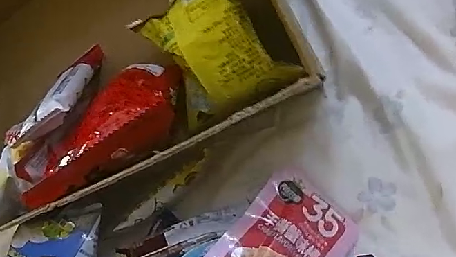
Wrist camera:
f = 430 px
Pushing the red packet near (119, 124) in a straight line until it touches the yellow packet near (215, 34): which way does the red packet near (119, 124) travel in the camera's view, left or right?
Answer:
Right.
To tow the red packet near (119, 124) further from the centre of the photo, which side of it should the rope be tied to, right or left?
Answer:
Left.
